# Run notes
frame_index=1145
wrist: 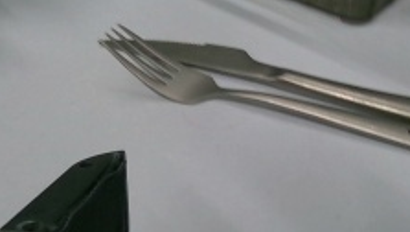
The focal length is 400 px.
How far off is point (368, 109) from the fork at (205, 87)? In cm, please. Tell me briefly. Estimated: 8.0 cm.
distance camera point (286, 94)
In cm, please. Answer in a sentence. Point (286, 94) sits about 19.5 cm away.
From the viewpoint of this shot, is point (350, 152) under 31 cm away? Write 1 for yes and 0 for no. 1
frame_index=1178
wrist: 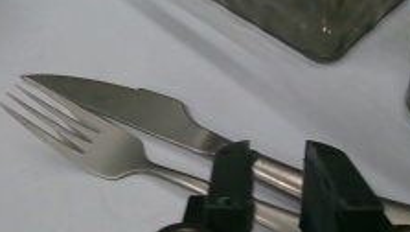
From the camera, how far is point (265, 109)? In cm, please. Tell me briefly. Close to 17.3 cm.
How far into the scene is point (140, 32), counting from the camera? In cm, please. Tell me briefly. Estimated at 22.4 cm.
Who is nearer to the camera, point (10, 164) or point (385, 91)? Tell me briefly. Going with point (385, 91).
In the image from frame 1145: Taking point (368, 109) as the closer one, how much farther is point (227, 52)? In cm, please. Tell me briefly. 4.9 cm.
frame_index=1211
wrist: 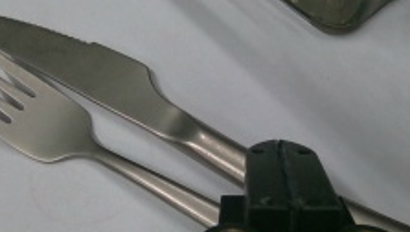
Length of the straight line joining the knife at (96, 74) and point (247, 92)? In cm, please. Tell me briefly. About 5.2 cm.
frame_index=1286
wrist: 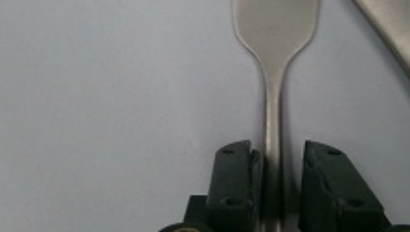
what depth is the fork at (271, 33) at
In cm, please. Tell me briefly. Roughly 10.9 cm from the viewpoint.
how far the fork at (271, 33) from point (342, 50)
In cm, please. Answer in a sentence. That's roughly 2.0 cm.
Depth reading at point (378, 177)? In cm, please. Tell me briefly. Looks like 10.7 cm.
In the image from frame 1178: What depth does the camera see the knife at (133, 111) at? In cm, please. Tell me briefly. Depth: 18.7 cm.
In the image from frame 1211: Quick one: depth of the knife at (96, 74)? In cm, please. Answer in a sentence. The depth is 14.2 cm.
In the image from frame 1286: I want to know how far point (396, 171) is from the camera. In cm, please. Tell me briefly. 10.6 cm or so.
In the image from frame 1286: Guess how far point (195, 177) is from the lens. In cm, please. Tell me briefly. About 11.1 cm from the camera.
